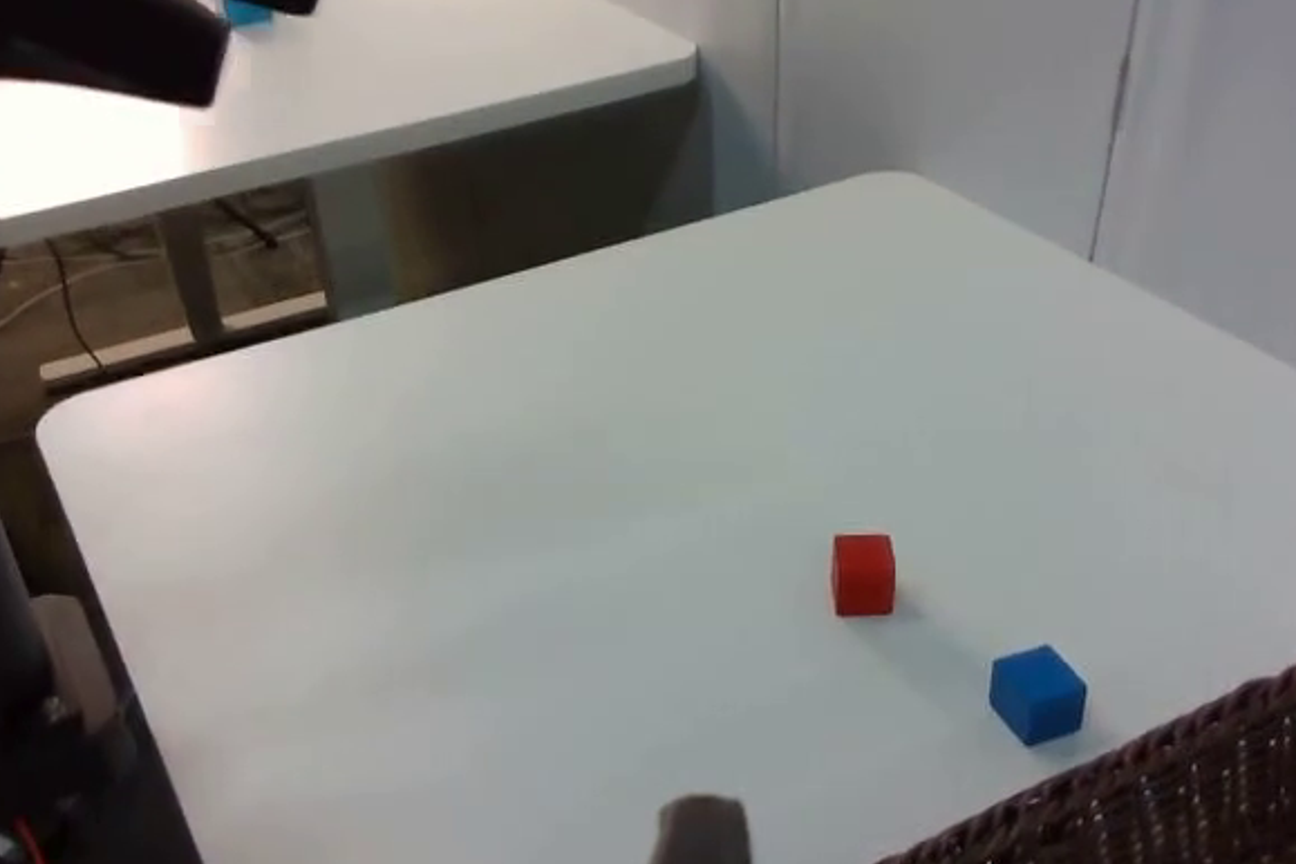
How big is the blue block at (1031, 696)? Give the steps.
True size: about 4.1 cm
Opposite edges: (993, 707), (1082, 683)
Apparent size = sqrt((1082 - 993)^2 + (707 - 683)^2) = 92 px
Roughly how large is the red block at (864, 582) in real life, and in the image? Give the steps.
True size: about 3.9 cm
Opposite edges: (864, 536), (864, 614)
Apparent size = 614 - 536 = 78 px
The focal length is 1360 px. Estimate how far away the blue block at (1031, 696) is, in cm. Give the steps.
Distance from the camera = focal length * true size / apparent size = 1360 * 4.1 / 92 = 60.6 cm
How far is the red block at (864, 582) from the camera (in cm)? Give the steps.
Distance from the camera = focal length * true size / apparent size = 1360 * 3.9 / 78 = 68.0 cm
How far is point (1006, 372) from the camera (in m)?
0.87
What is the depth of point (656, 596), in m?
0.70
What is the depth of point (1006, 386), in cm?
85.5
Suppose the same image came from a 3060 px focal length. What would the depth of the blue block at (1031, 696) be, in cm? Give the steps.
Distance from the camera = focal length * true size / apparent size = 3060 * 4.1 / 92 = 136.4 cm
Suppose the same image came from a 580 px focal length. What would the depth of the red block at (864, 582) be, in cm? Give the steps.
Distance from the camera = focal length * true size / apparent size = 580 * 3.9 / 78 = 29.0 cm
